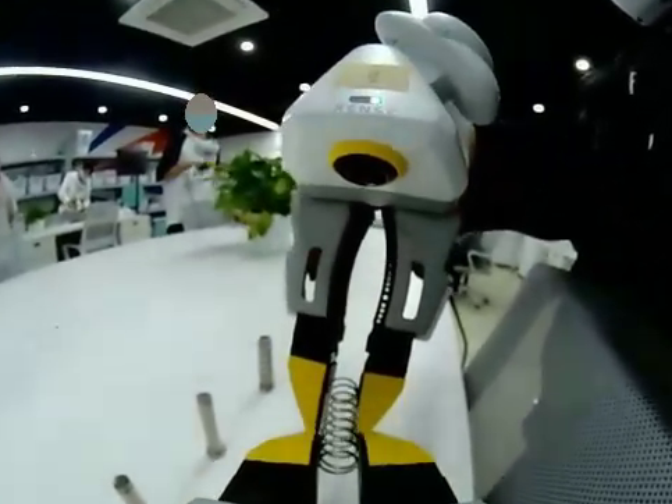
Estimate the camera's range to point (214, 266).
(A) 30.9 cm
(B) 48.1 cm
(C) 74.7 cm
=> C
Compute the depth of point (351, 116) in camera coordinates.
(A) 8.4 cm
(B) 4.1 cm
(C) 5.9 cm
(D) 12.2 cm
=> A
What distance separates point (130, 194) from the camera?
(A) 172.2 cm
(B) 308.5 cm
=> B
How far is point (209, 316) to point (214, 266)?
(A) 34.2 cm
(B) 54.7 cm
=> A
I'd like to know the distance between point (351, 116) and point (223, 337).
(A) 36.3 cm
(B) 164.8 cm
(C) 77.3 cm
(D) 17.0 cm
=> A
